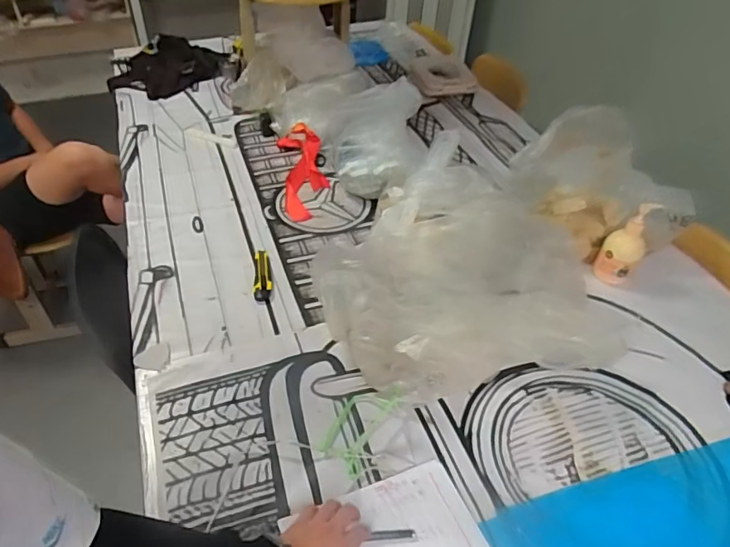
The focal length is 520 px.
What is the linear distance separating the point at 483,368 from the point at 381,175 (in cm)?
53.4

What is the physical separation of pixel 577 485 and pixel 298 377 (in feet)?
1.58

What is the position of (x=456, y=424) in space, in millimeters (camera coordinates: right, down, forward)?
(147, 249, 854)

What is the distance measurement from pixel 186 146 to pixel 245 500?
1118 mm

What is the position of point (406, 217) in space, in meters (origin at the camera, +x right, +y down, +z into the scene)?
(0.081, -0.115, 1.097)

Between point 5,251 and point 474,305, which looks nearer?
point 474,305

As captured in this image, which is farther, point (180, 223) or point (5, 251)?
point (5, 251)

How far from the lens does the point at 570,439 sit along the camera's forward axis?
0.87m

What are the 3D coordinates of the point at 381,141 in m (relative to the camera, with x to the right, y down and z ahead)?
(0.035, -0.321, 1.299)

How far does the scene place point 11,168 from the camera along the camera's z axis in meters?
1.53

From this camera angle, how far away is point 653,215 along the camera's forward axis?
1.15m

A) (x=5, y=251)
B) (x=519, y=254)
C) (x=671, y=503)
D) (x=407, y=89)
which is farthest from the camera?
(x=5, y=251)

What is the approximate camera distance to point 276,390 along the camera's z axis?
90.7cm

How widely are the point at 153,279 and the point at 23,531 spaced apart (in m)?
0.87

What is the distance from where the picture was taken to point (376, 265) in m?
1.05

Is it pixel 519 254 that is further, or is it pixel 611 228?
pixel 611 228

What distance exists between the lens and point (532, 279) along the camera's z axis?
3.333 ft

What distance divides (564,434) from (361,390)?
34.2 centimetres

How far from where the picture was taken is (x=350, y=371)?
0.94 meters

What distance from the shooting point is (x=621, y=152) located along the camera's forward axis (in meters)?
1.32

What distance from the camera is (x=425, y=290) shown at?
1029 mm

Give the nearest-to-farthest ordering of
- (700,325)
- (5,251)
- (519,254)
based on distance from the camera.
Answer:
(519,254) < (700,325) < (5,251)

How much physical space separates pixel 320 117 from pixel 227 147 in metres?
0.29
